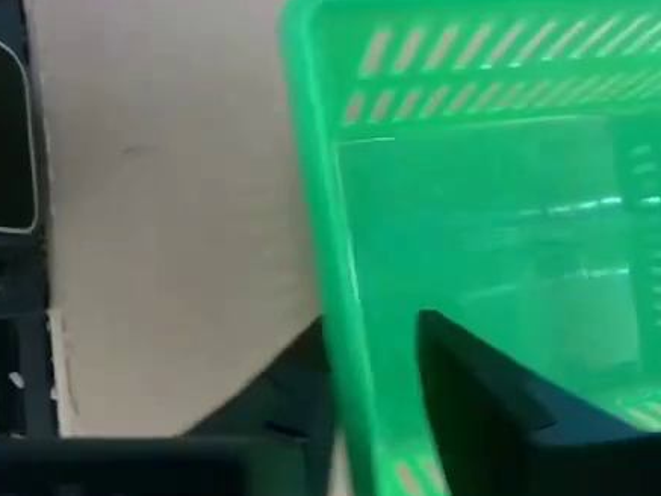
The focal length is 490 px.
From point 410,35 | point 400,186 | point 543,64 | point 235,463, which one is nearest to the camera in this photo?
point 235,463

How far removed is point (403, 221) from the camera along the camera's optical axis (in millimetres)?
143

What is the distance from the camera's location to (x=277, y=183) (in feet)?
0.46

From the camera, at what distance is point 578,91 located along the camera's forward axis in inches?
5.42

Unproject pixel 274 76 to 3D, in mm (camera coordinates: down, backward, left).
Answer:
(-50, -143, 16)

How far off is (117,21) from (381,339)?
4.56 inches

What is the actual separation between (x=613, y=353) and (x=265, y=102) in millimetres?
131

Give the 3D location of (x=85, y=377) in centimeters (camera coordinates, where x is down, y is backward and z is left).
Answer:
(3.5, -13.4, 6.7)

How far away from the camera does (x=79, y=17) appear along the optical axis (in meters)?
0.14

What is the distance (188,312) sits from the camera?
137mm

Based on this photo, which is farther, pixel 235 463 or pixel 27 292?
pixel 27 292

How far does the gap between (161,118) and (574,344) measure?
139 mm

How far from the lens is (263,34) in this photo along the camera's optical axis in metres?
0.14

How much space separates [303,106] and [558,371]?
116 millimetres

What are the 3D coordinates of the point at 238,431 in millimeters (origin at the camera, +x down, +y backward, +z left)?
(22, -58, 11)

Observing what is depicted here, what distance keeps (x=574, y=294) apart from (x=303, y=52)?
0.12 m

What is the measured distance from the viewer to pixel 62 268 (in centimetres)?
13.4

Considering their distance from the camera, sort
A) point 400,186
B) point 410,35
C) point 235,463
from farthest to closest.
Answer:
1. point 400,186
2. point 410,35
3. point 235,463

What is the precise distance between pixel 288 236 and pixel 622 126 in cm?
11.4

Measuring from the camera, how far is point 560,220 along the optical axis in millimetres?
151

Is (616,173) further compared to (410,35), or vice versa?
(616,173)

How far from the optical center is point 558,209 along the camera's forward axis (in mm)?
151
